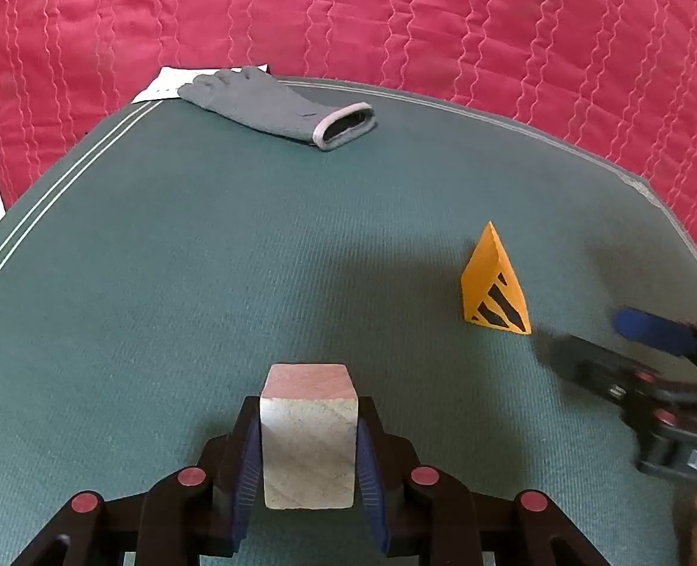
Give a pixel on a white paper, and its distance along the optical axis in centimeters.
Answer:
(164, 83), 35.6 centimeters

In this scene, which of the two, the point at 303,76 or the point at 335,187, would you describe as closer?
the point at 335,187

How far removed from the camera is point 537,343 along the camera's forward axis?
175 mm

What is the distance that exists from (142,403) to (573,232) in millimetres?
320

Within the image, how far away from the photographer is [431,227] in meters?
0.23

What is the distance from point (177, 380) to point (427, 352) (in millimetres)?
108

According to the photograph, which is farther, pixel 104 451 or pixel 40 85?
pixel 40 85

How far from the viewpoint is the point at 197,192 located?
0.22 meters

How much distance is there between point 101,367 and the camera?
125 millimetres

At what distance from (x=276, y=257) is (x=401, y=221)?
8.4cm

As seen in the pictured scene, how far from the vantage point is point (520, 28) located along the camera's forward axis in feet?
1.20

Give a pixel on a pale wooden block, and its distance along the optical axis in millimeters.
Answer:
[307, 438], 101 millimeters

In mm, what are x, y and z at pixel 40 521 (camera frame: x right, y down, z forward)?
(-110, 86, 75)

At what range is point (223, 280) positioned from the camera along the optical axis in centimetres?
17.0

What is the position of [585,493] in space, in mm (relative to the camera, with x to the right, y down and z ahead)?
(110, 90, 119)

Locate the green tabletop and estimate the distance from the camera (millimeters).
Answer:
(167,274), 167 millimeters

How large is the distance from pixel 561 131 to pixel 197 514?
2.008 ft

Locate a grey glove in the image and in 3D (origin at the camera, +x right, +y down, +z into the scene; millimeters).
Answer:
(276, 105), at (-59, -156, 289)

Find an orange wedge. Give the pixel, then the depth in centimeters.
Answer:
[491, 283], 15.5 centimeters

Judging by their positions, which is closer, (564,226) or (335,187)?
(335,187)

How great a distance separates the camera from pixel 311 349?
151mm

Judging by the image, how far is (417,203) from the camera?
24.2 centimetres
